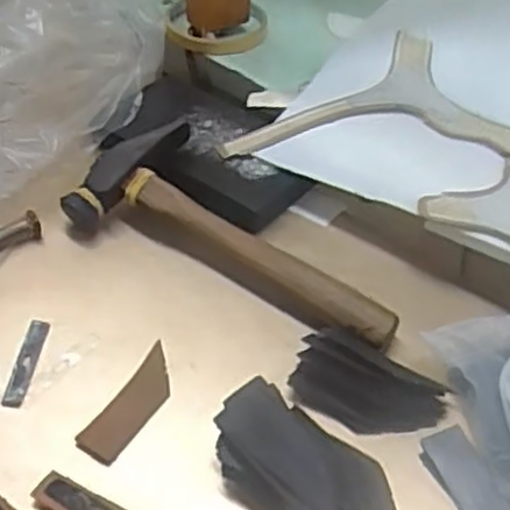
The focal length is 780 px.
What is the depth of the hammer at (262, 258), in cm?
47.9
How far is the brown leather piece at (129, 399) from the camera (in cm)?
39.3
